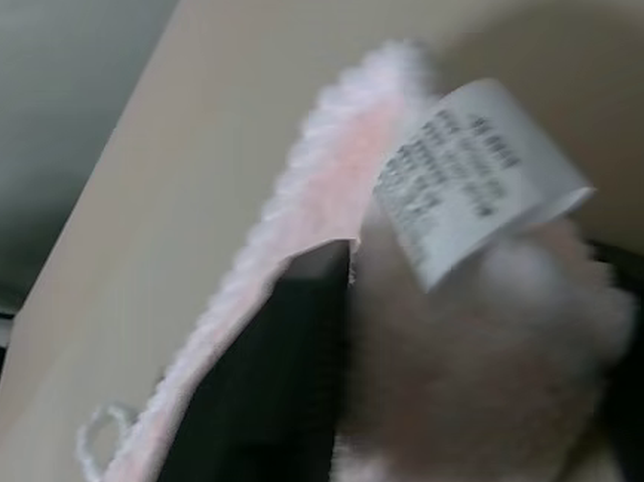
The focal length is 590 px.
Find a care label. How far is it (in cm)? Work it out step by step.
Pixel: (483, 177)
Opposite edges: (389, 220), (543, 133)
Size in the image = √((543 - 389)² + (220 - 133)²) = 177 px
Real size ≈ 2.4 cm
Distance from the camera = focal length × real size / size in the image = 590 × 2.4 / 177 = 8.0 cm
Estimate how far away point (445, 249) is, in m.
0.071
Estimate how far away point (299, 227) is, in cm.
14.3
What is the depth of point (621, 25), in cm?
10.3
